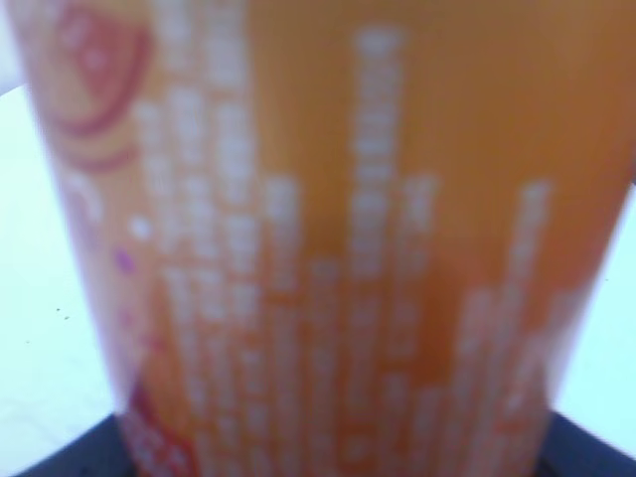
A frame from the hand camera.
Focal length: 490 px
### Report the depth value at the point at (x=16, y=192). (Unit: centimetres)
33.2

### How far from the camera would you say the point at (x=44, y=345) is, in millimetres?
226

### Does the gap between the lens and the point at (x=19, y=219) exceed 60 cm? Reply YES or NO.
NO

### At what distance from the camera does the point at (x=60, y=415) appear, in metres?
0.196

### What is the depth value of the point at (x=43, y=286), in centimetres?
25.8

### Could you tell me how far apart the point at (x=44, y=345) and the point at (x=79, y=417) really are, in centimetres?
4.8

